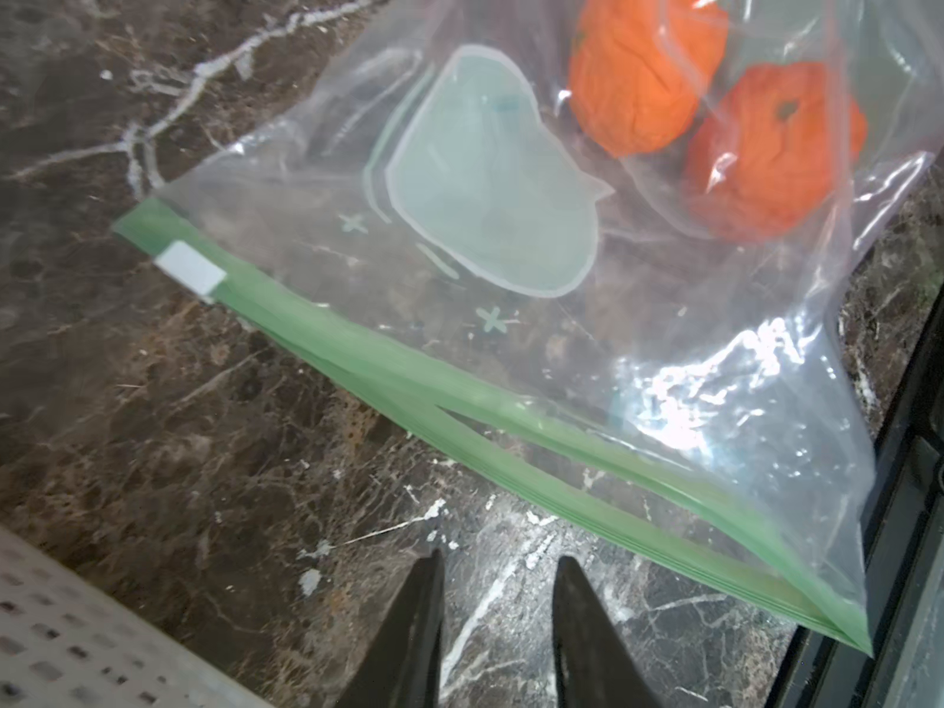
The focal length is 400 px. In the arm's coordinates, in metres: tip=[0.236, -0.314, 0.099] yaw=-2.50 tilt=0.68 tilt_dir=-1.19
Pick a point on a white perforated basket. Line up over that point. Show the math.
White perforated basket: at (34, 640)
Going straight down, the gripper lands at: (455, 507)
Gap right in the picture ≈ -0.121 m
Gap up in the picture ≈ -0.021 m
Picture right, in the arm's axes = (cos(yaw), sin(yaw)) = (cos(-2.50), sin(-2.50)) = (-0.801, -0.598)
Picture up, in the arm's axes = (-sin(yaw), cos(yaw)) = (0.598, -0.801)
Move = gap right × picture right + gap up × picture up = -0.121 × (-0.801, -0.598) + (-0.021) × (0.598, -0.801) = (0.084, 0.089) m
New position = tip + move = (0.236, -0.314) + (0.084, 0.089) = (0.320, -0.225) m
Length of the move = √(0.084² + 0.089²) = 0.122 m
Lined up already (within 0.02 m)? 0.122 ≥ 0.02, so no
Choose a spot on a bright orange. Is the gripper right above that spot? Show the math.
Bright orange: at (636, 92)
Going straight down, the gripper lands at: (455, 507)
Gap right in the picture ≈ 0.074 m
Gap up in the picture ≈ 0.172 m
Picture right, in the arm's axes = (cos(yaw), sin(yaw)) = (cos(-2.50), sin(-2.50)) = (-0.801, -0.598)
Picture up, in the arm's axes = (-sin(yaw), cos(yaw)) = (0.598, -0.801)
Move = gap right × picture right + gap up × picture up = 0.074 × (-0.801, -0.598) + 0.172 × (0.598, -0.801) = (0.044, -0.182) m
New position = tip + move = (0.236, -0.314) + (0.044, -0.182) = (0.280, -0.496) m
Length of the move = √(0.044² + (-0.182)²) = 0.187 m
Lined up (within 0.02 m)? 0.187 ≥ 0.02, so no
